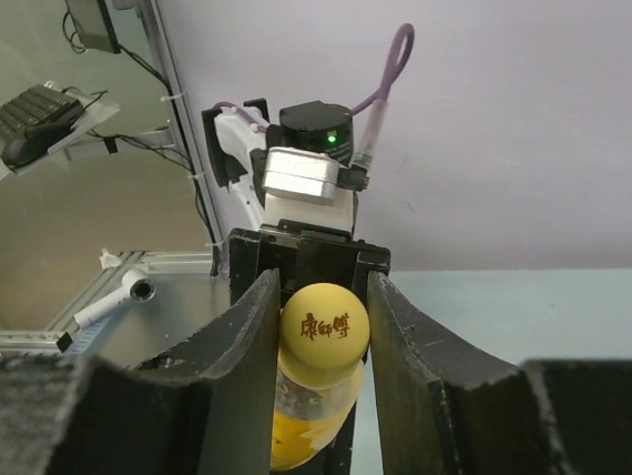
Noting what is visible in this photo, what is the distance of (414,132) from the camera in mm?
783

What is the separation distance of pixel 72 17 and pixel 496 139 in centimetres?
72.3

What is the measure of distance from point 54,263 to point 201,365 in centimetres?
140.0

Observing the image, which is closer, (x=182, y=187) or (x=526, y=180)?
(x=526, y=180)

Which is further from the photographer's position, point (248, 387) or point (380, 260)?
point (380, 260)

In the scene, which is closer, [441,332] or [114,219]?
[441,332]

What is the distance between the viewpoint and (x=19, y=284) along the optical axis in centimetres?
134.8

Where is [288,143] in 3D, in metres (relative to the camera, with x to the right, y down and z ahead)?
(-0.021, -0.072, 0.331)

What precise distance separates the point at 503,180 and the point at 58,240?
1148 mm

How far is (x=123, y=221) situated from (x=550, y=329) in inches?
39.08

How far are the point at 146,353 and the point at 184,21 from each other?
1.909ft

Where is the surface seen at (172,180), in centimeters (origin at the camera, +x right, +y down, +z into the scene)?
(-33.2, -13.2, 101.0)

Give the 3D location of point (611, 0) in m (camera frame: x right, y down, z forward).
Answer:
(0.443, -0.355, 0.622)

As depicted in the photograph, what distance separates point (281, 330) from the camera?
0.121m

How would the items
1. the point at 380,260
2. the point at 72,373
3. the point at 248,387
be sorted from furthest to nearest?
the point at 380,260 → the point at 248,387 → the point at 72,373

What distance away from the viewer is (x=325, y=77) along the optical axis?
2.478 ft

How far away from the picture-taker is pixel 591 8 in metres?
0.632

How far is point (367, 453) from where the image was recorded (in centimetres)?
56.0

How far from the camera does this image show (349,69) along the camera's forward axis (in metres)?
0.741

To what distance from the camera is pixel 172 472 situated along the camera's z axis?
53 millimetres

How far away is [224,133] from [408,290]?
0.455 metres

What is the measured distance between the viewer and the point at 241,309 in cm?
10.6

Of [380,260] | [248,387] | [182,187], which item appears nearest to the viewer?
[248,387]
